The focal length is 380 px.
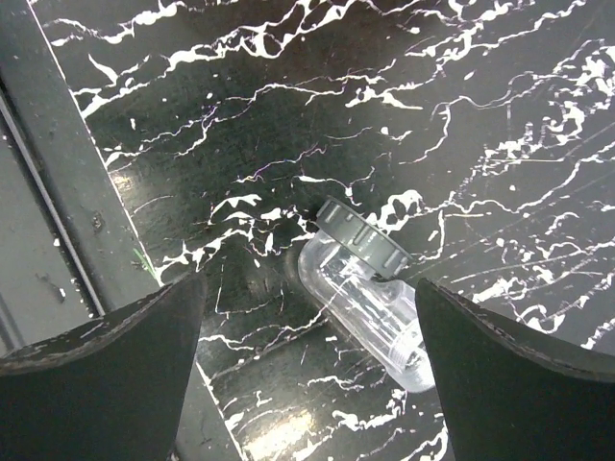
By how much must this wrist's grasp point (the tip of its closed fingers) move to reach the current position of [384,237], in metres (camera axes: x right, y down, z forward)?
(0.044, -0.018, 0.068)

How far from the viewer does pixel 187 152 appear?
0.255 m

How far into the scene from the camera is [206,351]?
0.253m

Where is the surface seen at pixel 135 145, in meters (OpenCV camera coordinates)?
(-0.116, -0.059, 0.247)

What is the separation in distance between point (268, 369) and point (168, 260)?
10.1 cm

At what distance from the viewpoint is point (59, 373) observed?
70 millimetres

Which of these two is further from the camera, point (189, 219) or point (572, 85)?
point (572, 85)

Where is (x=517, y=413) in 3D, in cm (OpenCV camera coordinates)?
(4.3, 3.8, 7.8)

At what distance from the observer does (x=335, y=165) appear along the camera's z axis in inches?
11.07

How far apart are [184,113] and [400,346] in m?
0.210

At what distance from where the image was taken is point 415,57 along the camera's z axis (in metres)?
0.303

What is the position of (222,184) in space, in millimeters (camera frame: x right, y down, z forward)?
(-61, -34, 260)

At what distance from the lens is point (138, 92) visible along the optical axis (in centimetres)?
24.9

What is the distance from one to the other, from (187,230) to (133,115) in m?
0.084

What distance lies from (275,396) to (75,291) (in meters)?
0.148

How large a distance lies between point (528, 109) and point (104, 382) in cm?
37.3

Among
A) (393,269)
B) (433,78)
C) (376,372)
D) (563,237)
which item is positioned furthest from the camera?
(563,237)

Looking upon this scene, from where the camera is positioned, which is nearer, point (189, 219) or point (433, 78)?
point (189, 219)

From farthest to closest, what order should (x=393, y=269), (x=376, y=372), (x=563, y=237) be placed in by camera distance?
(x=563, y=237) > (x=376, y=372) > (x=393, y=269)

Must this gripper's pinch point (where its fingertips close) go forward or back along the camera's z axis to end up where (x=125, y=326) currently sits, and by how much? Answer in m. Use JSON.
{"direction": "back", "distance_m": 0.052}

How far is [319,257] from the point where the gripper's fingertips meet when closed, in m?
0.089

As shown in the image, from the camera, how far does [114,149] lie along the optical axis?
0.243m

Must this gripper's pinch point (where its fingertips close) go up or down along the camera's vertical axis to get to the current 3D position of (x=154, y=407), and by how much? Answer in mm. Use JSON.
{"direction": "down", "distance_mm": 32}

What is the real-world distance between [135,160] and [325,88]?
0.475ft

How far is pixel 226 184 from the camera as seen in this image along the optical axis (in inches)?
10.25

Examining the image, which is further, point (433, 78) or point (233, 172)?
point (433, 78)

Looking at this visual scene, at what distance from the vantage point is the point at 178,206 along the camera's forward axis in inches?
9.92
